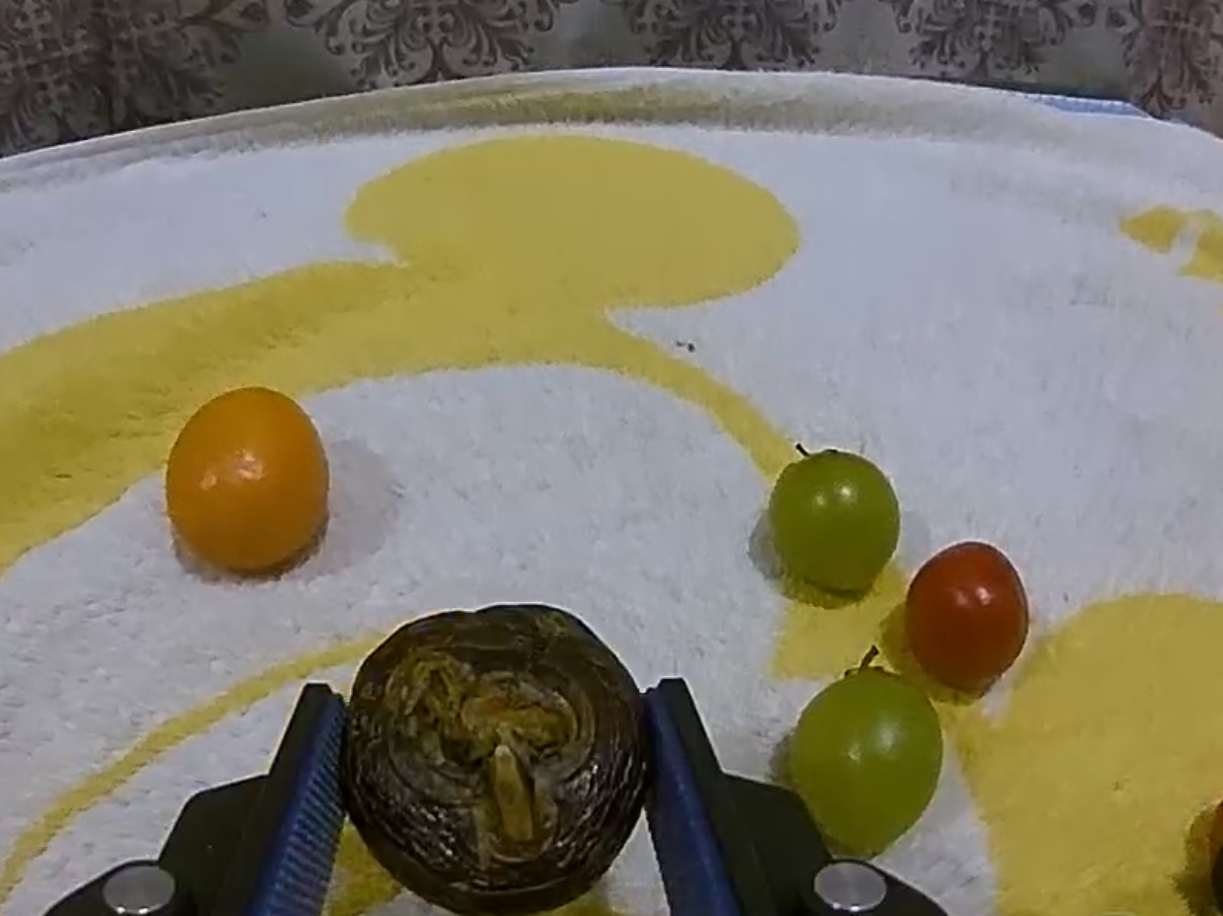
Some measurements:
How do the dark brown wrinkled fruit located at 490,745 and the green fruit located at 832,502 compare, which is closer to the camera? The dark brown wrinkled fruit, by the look of it.
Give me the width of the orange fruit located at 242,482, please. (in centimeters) About 3.6 cm across.
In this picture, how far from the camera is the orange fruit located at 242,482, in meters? Maybe 0.195 m.
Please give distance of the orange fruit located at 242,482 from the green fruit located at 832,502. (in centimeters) Best guess: 12.3 cm.
